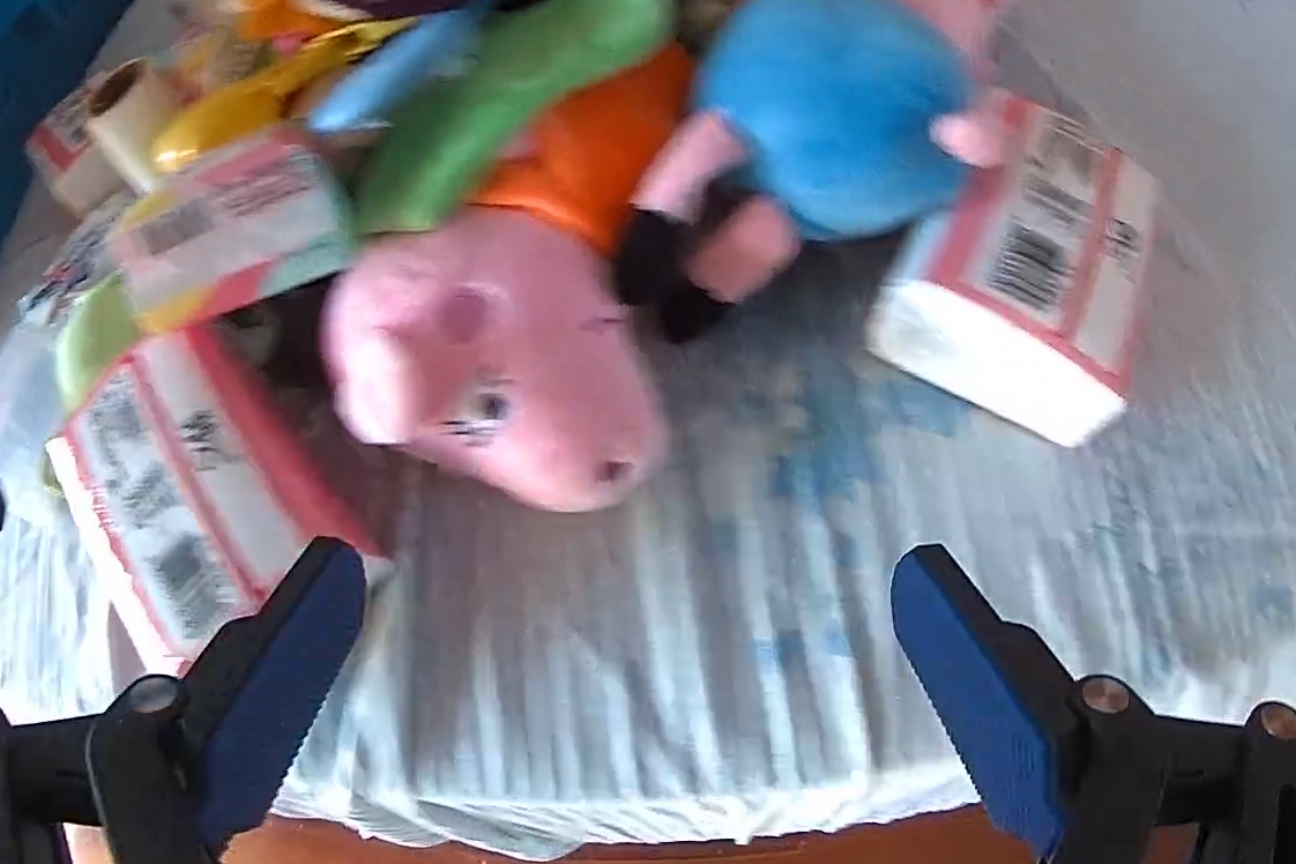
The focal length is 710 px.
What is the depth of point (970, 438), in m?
0.236
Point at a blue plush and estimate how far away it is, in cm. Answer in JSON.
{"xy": [831, 77], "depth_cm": 19.4}
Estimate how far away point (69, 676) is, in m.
0.225
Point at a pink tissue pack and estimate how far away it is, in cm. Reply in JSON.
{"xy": [195, 494], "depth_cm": 19.5}
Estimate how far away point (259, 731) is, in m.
0.073
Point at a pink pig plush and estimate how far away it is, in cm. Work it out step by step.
Location: (478, 343)
Opposite edges: (460, 471), (555, 227)
Apparent size = √((555 - 460)² + (471 - 227)²) = 262 px
True size ≈ 8.2 cm
Depth = focal length · true size / apparent size = 710 · 8.2 / 262 = 22.2 cm
